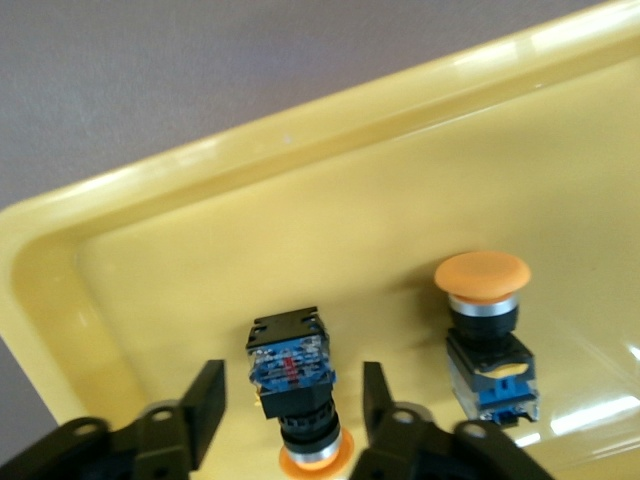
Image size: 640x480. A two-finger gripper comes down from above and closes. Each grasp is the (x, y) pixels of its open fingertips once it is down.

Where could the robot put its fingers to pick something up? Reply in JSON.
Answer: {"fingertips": [[424, 341], [526, 318]]}

